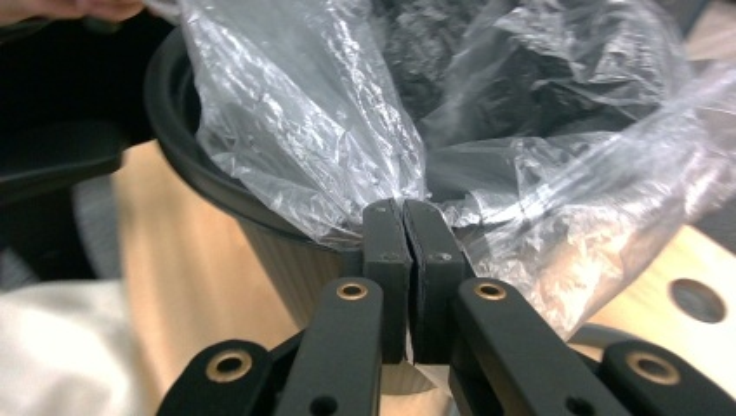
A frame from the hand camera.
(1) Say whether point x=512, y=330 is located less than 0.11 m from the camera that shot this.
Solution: yes
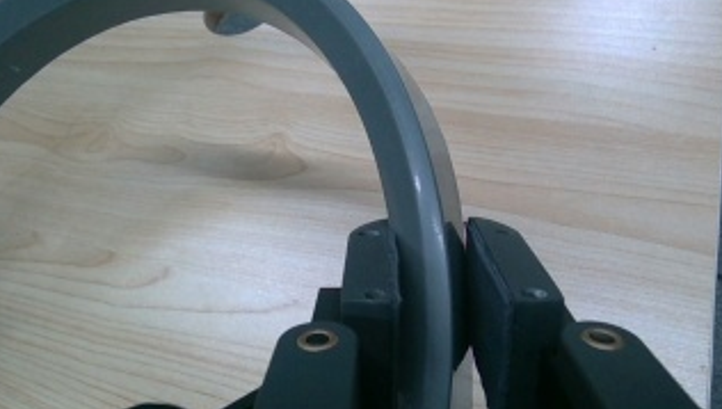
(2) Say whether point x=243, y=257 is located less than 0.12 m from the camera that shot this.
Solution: no
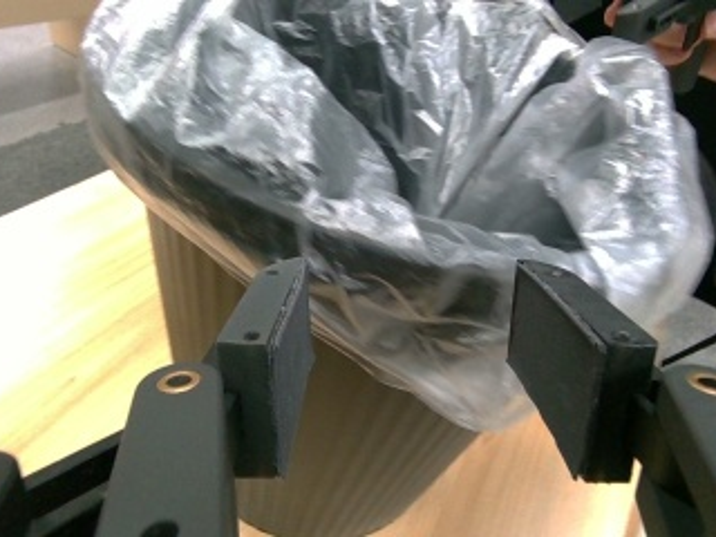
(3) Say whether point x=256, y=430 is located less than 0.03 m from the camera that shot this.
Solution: no
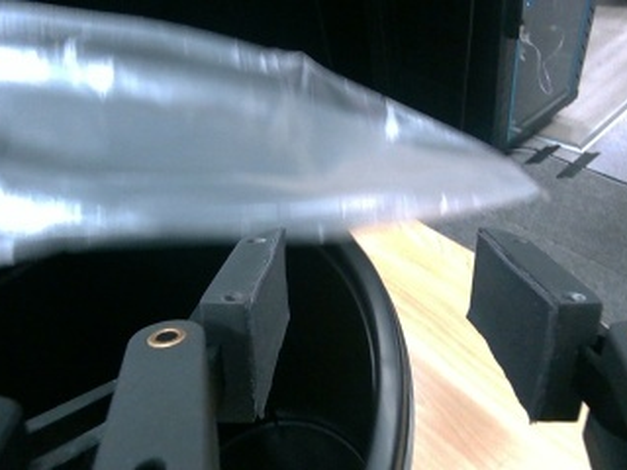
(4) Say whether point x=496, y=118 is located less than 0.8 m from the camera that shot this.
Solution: no
